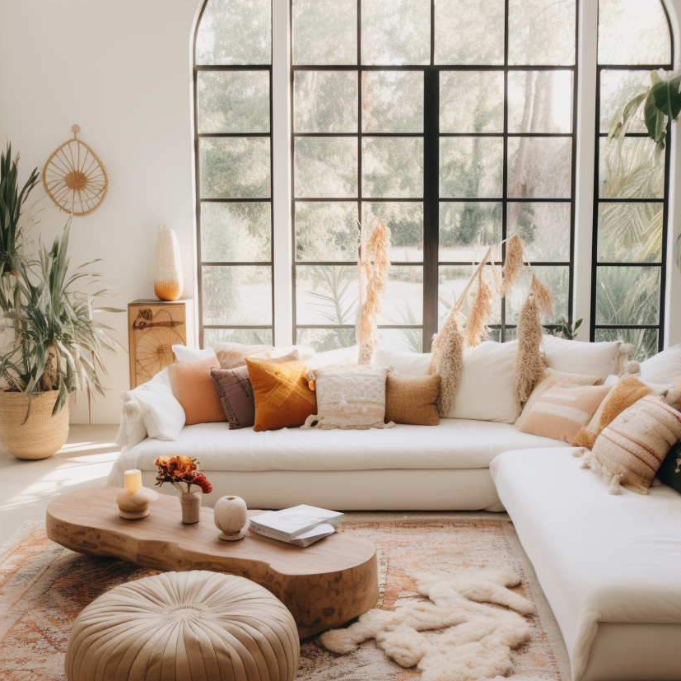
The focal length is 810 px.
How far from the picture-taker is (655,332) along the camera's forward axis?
5672 mm

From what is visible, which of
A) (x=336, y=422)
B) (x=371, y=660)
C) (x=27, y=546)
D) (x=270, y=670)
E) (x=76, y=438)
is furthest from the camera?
(x=76, y=438)

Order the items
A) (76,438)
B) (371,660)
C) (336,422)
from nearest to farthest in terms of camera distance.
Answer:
(371,660) → (336,422) → (76,438)

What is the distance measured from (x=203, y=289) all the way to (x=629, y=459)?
350 centimetres

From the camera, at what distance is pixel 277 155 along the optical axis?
222 inches

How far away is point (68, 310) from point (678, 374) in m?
3.63

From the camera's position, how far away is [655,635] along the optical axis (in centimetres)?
227

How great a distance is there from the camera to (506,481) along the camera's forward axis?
11.7 feet

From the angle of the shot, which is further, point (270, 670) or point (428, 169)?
point (428, 169)

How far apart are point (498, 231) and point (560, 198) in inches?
19.1

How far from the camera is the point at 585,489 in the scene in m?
3.15

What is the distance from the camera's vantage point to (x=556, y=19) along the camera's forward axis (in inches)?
219

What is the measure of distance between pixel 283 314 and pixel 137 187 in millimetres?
1327

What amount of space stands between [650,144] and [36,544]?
181 inches

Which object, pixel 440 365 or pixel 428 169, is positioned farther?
pixel 428 169

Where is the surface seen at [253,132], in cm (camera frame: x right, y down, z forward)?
(-61, -145, 571)

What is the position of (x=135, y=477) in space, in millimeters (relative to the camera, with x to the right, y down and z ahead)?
(-803, 536, 3175)

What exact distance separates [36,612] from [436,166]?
3929mm

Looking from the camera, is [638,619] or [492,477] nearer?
[638,619]

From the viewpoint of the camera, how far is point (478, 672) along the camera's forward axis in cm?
240

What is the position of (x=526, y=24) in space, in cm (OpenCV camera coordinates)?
(128, -217, 558)

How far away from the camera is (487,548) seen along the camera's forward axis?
11.4 ft

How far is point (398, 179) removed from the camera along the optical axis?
5.70 metres
